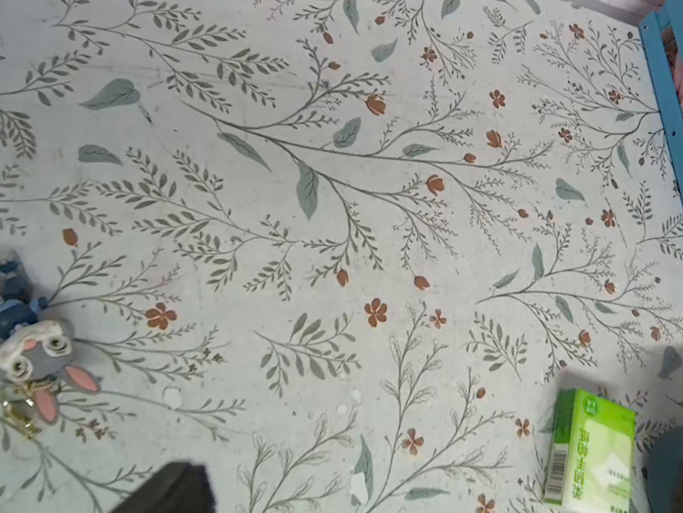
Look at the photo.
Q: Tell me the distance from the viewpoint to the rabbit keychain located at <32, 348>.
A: 0.290 m
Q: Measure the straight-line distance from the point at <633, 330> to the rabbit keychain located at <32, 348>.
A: 0.409 m
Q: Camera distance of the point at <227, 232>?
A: 0.354 m
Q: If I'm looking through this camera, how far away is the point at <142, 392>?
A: 0.322 m
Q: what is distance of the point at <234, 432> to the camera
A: 0.326 m
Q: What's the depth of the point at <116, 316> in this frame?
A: 0.329 m
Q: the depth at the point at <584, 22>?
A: 0.497 m
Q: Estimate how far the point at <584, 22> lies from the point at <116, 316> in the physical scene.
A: 0.492 m
